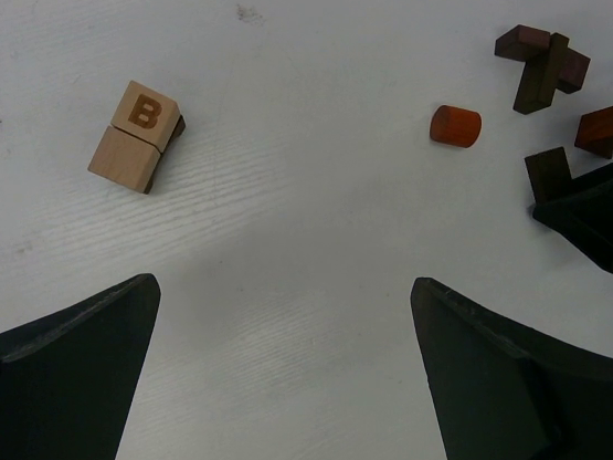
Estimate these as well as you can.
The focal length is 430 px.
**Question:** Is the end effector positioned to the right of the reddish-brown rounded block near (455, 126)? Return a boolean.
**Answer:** false

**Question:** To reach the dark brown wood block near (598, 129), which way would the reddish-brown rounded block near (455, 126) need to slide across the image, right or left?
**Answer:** right

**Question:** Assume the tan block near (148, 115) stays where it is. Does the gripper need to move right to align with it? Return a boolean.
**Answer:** false

